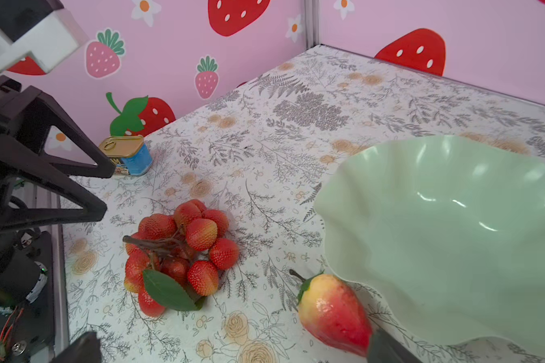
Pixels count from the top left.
Q: In the camera image, with column numbers increasing leftward, does the green leaf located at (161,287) have a smaller or larger column number than the gripper?
A: Larger.
Q: If the green leaf were pushed a little toward the left edge of the frame, would it get farther from the centre?
A: Yes.
